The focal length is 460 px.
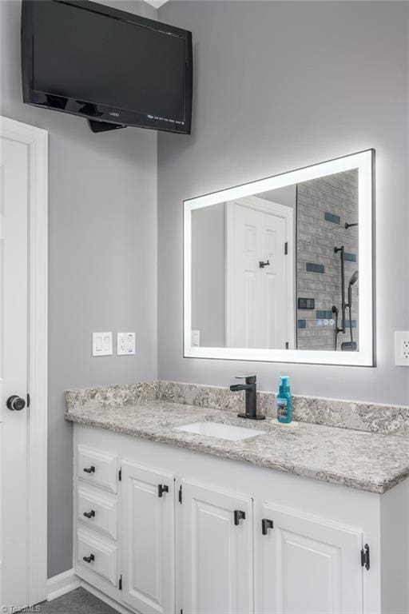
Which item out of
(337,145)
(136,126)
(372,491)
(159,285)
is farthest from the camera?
(159,285)

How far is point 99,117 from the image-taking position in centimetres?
212

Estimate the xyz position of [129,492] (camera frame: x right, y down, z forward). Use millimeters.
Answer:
(-313, 771, 1901)

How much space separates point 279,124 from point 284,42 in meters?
0.36

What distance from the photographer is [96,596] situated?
212 centimetres

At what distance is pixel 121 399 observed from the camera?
242 centimetres

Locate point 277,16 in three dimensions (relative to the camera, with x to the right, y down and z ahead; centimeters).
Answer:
(33, -133, 209)

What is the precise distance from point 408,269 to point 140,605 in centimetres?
167

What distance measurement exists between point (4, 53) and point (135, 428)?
1.72m

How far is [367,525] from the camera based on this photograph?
1.23m

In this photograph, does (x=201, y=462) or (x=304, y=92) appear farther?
(x=304, y=92)

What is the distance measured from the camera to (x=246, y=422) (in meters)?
1.97

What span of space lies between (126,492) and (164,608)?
17.5 inches

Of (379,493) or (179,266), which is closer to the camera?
(379,493)

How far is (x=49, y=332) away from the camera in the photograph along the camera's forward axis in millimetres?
2148

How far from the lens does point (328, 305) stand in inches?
74.0

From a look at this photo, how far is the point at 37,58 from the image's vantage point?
1927 millimetres

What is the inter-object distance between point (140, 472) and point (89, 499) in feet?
1.44

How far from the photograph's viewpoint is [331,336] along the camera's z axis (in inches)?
73.7

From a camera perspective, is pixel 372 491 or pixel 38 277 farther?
pixel 38 277

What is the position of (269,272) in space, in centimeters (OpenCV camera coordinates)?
(30, -16, 212)

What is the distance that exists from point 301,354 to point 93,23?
5.69 feet

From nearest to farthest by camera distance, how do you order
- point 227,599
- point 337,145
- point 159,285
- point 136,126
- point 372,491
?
1. point 372,491
2. point 227,599
3. point 337,145
4. point 136,126
5. point 159,285
